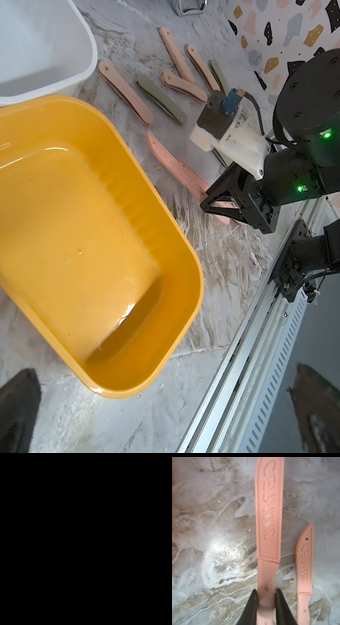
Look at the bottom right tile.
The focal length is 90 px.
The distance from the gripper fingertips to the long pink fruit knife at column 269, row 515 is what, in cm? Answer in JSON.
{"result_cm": 7.3}
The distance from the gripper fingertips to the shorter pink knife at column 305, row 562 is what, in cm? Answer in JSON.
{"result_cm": 5.6}
